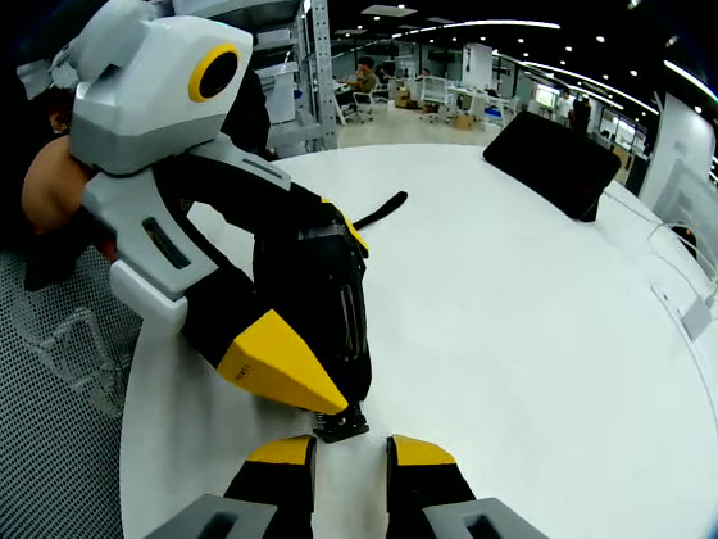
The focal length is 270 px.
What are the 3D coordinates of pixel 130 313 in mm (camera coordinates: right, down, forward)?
(-229, 36, 198)

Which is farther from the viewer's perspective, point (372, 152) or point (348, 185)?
point (372, 152)

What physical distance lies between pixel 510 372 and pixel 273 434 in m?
0.147

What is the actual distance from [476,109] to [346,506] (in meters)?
4.475

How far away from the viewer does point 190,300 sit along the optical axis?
76mm

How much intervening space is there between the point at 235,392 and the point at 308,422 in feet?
0.166

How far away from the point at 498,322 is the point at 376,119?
13.434ft

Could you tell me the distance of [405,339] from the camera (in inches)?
6.53

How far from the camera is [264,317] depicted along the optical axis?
8.8 centimetres

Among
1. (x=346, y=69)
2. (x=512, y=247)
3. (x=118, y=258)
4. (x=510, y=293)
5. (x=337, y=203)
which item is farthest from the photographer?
(x=346, y=69)

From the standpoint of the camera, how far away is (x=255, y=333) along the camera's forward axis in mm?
82

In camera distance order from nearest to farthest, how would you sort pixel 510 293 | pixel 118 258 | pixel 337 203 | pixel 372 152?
pixel 118 258 < pixel 510 293 < pixel 337 203 < pixel 372 152

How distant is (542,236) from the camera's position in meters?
0.242

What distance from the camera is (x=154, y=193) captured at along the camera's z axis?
3.47 inches

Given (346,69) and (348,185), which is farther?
(346,69)

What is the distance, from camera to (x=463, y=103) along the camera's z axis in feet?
11.071

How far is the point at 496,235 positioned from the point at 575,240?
115mm

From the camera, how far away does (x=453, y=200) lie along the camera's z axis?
28.8cm

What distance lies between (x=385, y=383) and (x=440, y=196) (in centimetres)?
22.3

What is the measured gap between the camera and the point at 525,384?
136 mm

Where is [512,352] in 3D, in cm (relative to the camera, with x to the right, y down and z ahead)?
(10.2, 5.2, 15.3)

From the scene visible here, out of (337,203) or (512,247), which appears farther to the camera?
(337,203)

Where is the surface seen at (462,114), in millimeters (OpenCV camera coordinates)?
(1503, -2306, 3323)
